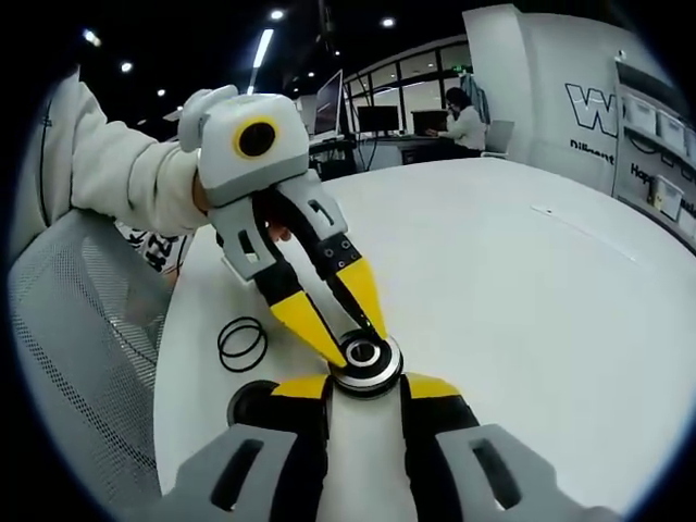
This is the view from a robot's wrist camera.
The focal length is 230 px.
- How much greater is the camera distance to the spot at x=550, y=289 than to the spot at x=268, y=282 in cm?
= 4.0
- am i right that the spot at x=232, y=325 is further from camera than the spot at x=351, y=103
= no
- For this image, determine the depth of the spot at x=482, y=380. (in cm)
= 11.2
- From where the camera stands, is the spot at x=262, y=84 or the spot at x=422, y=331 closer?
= spot at x=422, y=331
